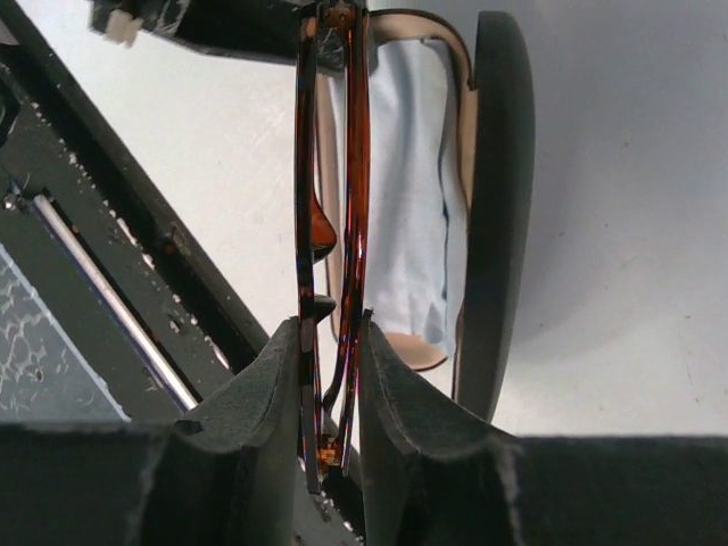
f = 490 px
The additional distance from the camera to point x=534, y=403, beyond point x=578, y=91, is 0.047 m.
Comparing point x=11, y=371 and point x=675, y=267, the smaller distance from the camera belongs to point x=675, y=267.
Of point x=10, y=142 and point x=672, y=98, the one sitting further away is point x=10, y=142.
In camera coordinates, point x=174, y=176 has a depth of 0.281 m.
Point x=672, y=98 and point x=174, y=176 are 0.243 m apart.
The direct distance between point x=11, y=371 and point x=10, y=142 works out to 0.210 m.
